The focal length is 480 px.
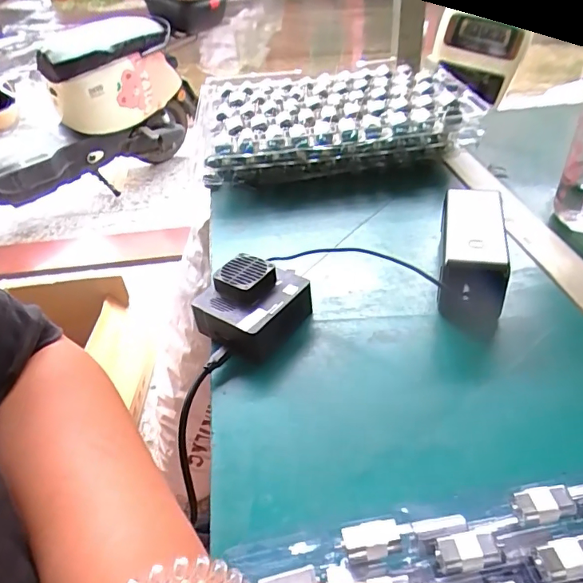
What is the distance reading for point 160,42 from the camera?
6.839 feet

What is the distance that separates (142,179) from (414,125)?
222.0 centimetres

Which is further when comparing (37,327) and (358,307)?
(358,307)

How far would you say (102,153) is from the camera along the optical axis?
2.302m

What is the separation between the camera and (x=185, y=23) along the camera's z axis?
2077 mm

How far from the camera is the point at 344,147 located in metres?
0.583

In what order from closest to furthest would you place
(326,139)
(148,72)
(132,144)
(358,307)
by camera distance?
(358,307) → (326,139) → (148,72) → (132,144)

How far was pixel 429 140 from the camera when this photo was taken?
23.40 inches

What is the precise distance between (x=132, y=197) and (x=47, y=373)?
2.238 meters

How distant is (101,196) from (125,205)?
0.687 ft

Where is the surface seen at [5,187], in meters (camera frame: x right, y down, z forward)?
(-1.171, -0.427, 1.979)

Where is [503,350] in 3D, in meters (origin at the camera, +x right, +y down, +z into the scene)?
(0.160, 0.045, 0.365)

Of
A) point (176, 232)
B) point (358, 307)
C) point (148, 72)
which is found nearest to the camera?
point (358, 307)

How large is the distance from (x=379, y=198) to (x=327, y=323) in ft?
0.732

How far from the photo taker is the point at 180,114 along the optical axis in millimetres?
2519

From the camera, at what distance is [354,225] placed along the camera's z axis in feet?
1.728

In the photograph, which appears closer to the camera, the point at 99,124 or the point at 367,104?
the point at 367,104

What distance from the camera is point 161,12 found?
223.3 cm

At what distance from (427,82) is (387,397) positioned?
21.79 inches

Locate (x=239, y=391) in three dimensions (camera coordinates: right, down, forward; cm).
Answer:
(-3.8, 7.4, 35.5)

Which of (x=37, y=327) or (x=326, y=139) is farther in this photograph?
(x=326, y=139)

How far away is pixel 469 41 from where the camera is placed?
90.11 inches

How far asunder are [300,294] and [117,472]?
0.733ft
